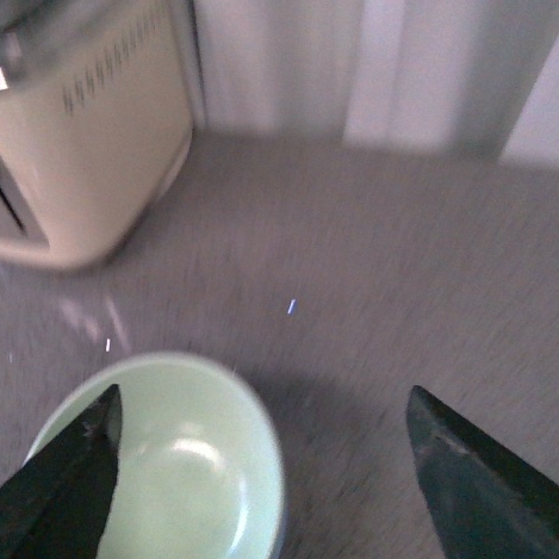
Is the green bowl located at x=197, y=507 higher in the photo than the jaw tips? No.
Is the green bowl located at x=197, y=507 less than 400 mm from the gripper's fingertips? Yes.
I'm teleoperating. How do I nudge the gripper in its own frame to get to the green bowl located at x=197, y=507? Left: 20 mm, then down: 168 mm, then forward: 93 mm.
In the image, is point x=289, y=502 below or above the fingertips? Below.
